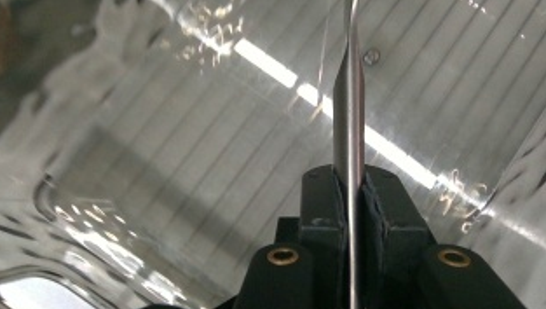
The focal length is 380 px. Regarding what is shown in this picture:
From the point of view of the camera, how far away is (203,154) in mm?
155

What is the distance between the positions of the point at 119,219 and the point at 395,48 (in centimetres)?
13.2

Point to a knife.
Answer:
[349,123]

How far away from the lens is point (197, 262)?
0.15m

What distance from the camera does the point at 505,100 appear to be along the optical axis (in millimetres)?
154

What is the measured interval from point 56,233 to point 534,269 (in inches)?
6.55

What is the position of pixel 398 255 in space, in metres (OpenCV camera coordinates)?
(0.024, 0.020, 0.071)

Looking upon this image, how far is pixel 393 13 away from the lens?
6.31 inches

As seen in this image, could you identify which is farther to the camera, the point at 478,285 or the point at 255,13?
the point at 255,13

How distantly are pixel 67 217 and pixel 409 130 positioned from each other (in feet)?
0.46

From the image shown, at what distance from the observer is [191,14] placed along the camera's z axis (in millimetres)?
162

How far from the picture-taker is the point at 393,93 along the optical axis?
6.15 inches

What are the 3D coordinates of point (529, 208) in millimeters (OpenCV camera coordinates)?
(88, 18, 121)

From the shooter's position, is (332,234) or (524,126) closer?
(332,234)

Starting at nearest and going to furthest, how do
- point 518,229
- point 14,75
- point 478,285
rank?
point 478,285, point 518,229, point 14,75

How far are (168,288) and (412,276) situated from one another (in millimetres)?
108

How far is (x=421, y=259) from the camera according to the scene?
0.07 metres

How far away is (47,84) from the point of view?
16.0 centimetres
